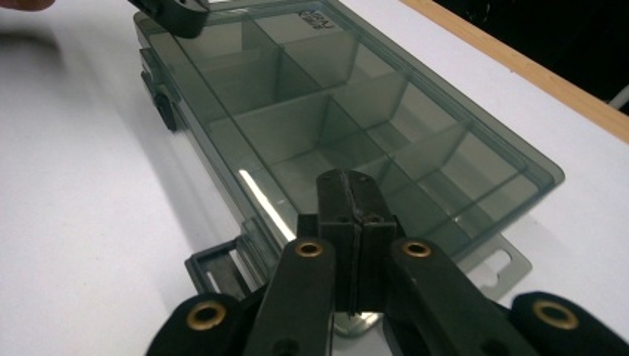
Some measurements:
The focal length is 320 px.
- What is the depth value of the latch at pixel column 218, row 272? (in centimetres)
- 11.1 cm
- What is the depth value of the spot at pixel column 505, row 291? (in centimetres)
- 15.1 cm
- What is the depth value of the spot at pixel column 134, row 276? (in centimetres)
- 13.4 cm
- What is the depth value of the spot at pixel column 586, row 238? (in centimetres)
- 18.7 cm
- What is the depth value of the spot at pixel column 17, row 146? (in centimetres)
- 16.6 cm
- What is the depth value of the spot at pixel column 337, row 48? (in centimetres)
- 21.5 cm
